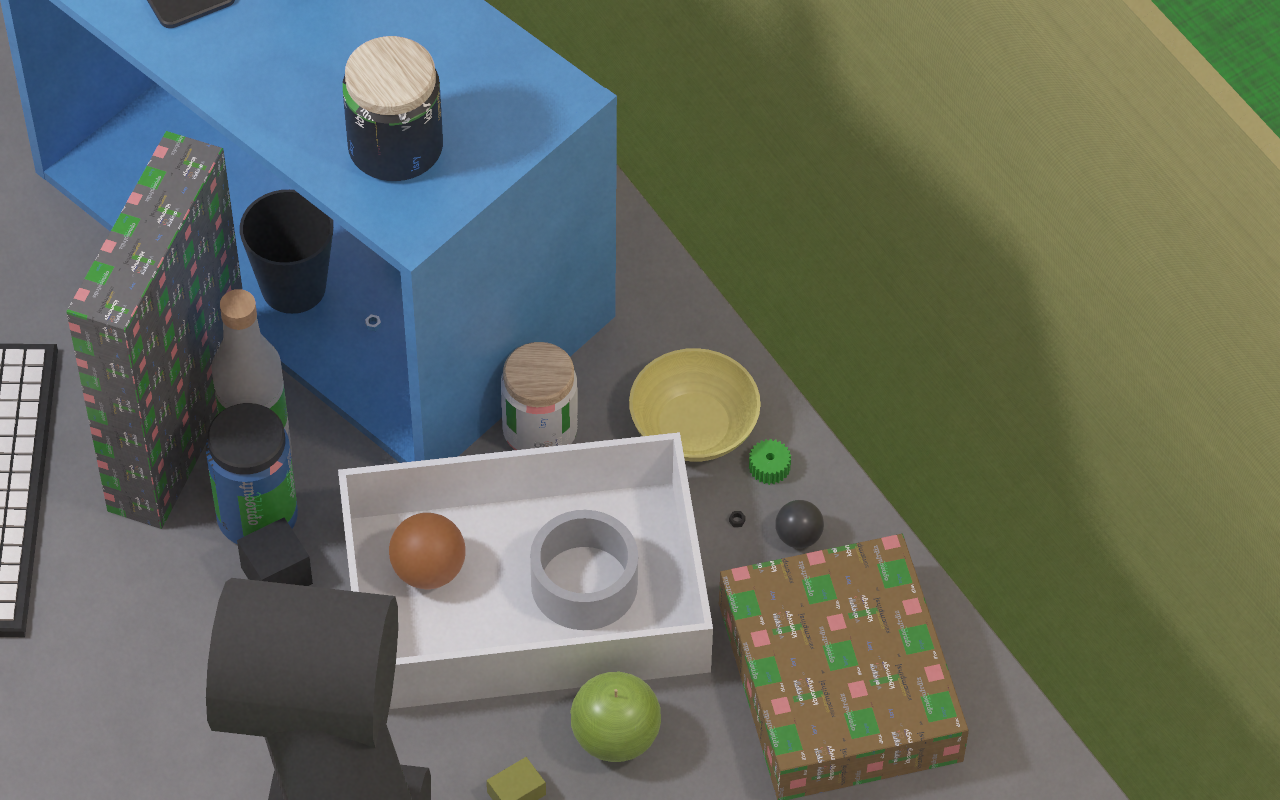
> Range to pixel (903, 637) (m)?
3.21 metres
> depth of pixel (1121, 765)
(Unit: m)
3.96 metres
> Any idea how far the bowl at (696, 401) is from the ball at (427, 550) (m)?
0.31 metres
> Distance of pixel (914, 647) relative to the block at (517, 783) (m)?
0.36 metres
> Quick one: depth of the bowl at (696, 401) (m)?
3.41 metres
